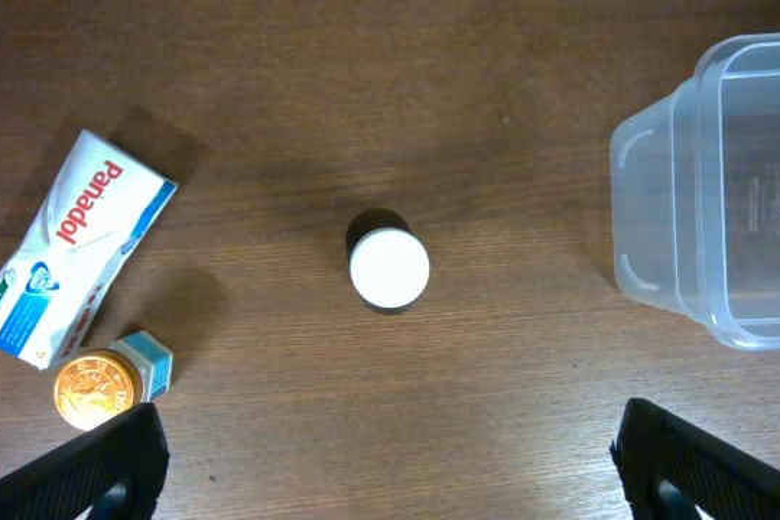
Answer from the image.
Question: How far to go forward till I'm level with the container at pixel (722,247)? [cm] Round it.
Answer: 11

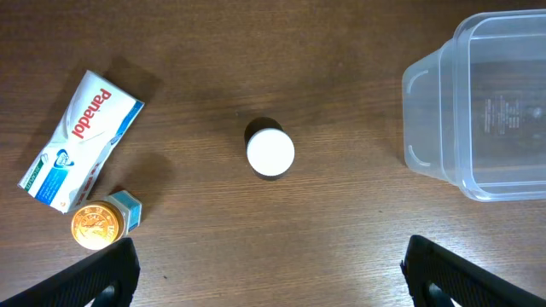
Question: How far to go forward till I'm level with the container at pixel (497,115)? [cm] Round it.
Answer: 22

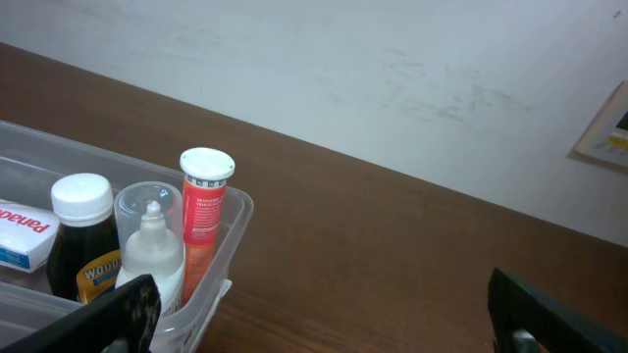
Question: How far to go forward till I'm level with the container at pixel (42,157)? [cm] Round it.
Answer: 17

